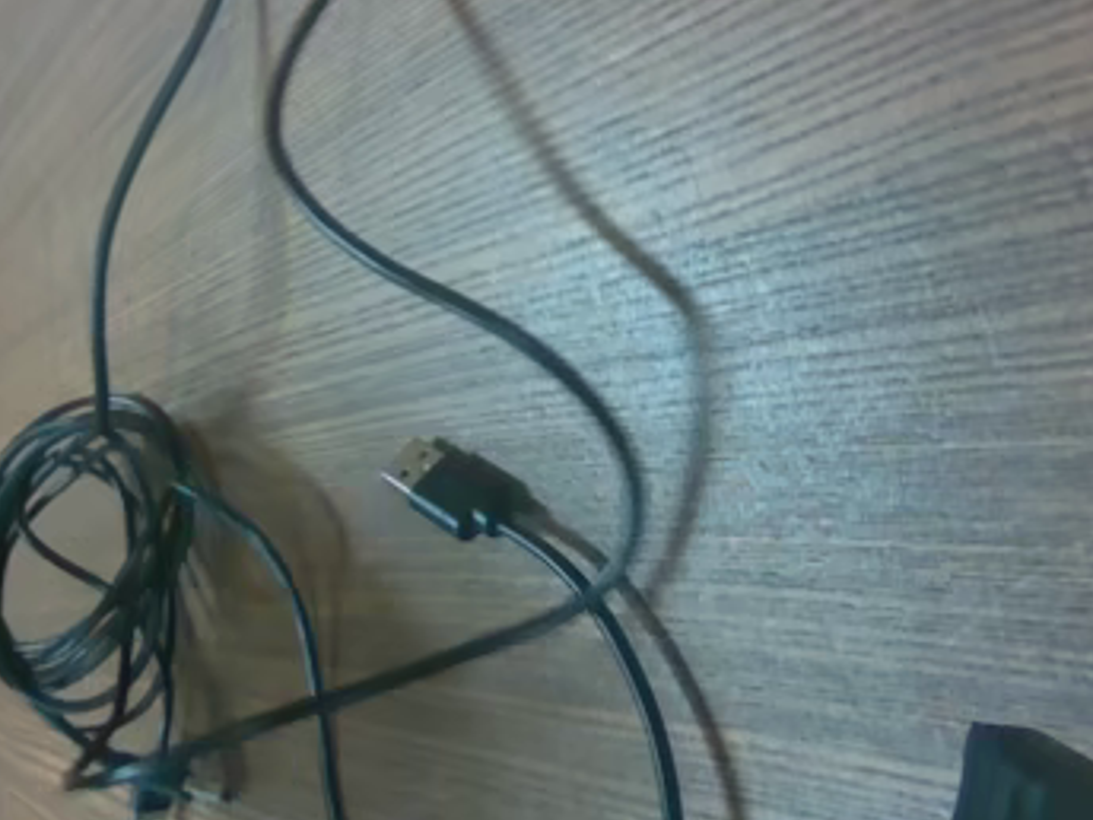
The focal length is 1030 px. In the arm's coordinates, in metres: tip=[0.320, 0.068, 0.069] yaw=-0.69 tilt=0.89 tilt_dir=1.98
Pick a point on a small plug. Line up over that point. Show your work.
Small plug: pixel (471, 497)
Going straight down, the gripper lands at: (905, 610)
Error right in the image ≈ -0.093 m
Error up in the image ≈ 0.005 m
Image right, in the arm's axes = (cos(yaw), sin(yaw)) = (cos(-0.69), sin(-0.69)) = (0.771, -0.637)
Image up, in the arm's axes = (-sin(yaw), cos(yaw)) = (0.637, 0.771)
Move = error right × image right + error up × image up = -0.093 × (0.771, -0.637) + 0.005 × (0.637, 0.771) = (-0.069, 0.063) m
New position = tip + move = (0.320, 0.068) + (-0.069, 0.063) = (0.251, 0.131) m
Length of the move = √((-0.069)² + 0.063²) = 0.093 m
Lined up before the move (within 0.02 m)? 0.093 ≥ 0.02, so no
